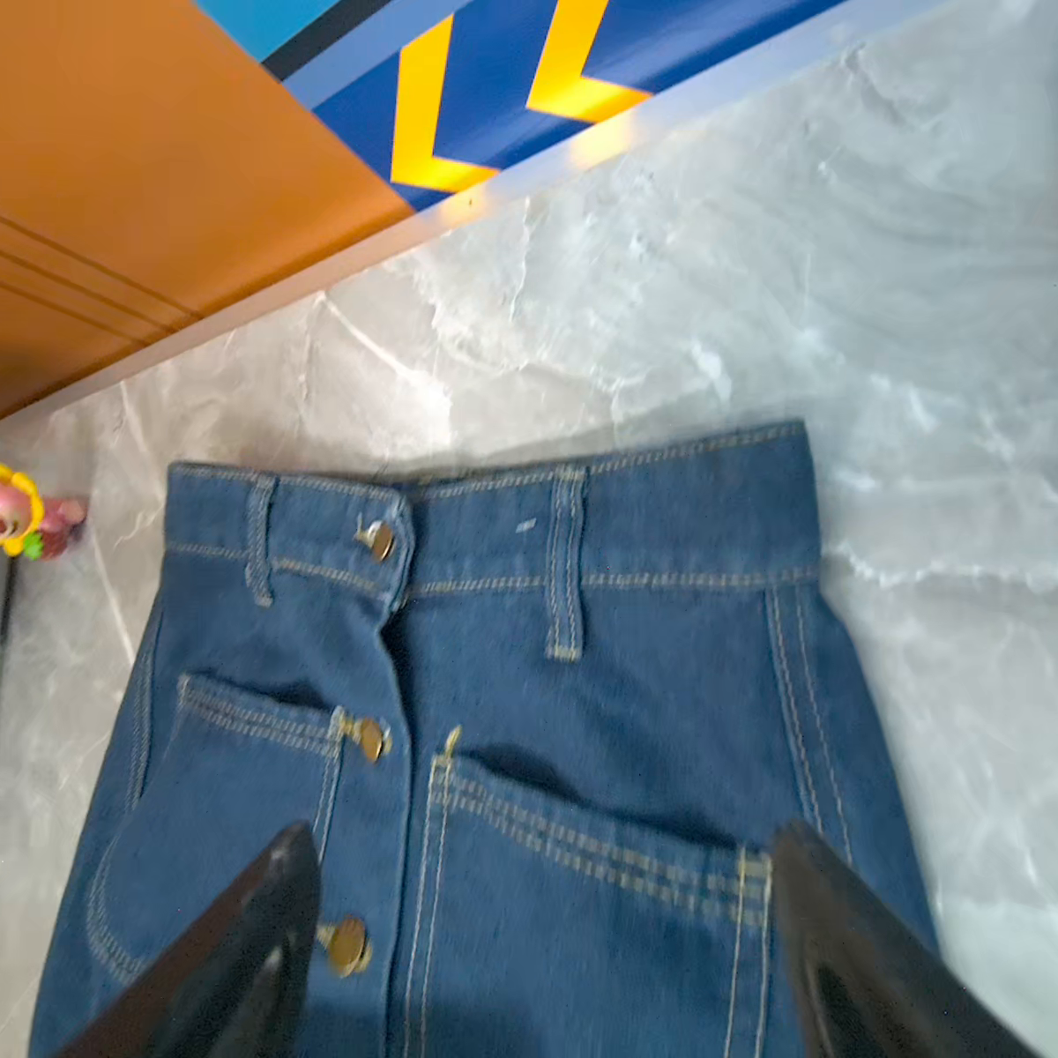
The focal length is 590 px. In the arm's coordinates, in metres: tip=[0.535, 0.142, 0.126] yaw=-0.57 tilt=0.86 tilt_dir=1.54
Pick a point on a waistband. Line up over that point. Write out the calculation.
Waistband: at (696, 512)
Going straight down, the gripper lands at: (708, 761)
Offset right in the picture: about 0.004 m
Offset up in the picture: about 0.069 m
Picture right, in the arm's axes = (cos(yaw), sin(yaw)) = (cos(-0.57), sin(-0.57)) = (0.842, -0.540)
Picture up, in the arm's axes = (-sin(yaw), cos(yaw)) = (0.540, 0.842)
Move = offset right * picture right + offset up * picture up = 0.004 * (0.842, -0.540) + 0.069 * (0.540, 0.842) = (0.041, 0.056) m
Target = tip + move = (0.535, 0.142) + (0.041, 0.056) = (0.576, 0.198) m
Distance to move = sqrt(0.041^2 + 0.056^2) = 0.069 m
Lined up before the move (within 0.02 m)? 0.069 >= 0.02, so no
